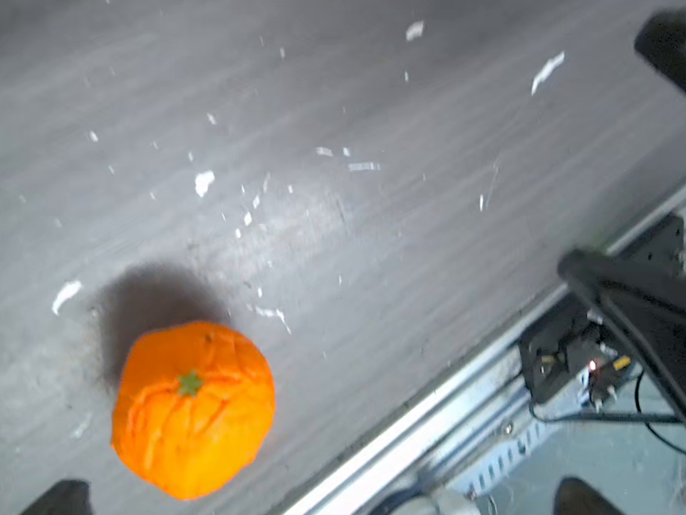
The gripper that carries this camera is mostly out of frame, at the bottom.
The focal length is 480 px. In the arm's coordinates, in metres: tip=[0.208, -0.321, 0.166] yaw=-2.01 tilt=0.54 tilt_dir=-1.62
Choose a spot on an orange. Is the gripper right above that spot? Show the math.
Orange: at (194, 396)
Going straight down, the gripper lands at: (154, 276)
Error right in the image ≈ 0.001 m
Error up in the image ≈ -0.026 m
Image right, in the arm's axes = (cos(yaw), sin(yaw)) = (cos(-2.01), sin(-2.01)) = (-0.425, -0.905)
Image up, in the arm's axes = (-sin(yaw), cos(yaw)) = (0.905, -0.425)
Move = error right · image right + error up · image up = 0.001 · (-0.425, -0.905) + (-0.026) · (0.905, -0.425) = (-0.024, 0.010) m
New position = tip + move = (0.208, -0.321) + (-0.024, 0.010) = (0.184, -0.311) m
Distance to move = √((-0.024)² + 0.010²) = 0.026 m
Lined up (within 0.02 m)? 0.026 ≥ 0.02, so no
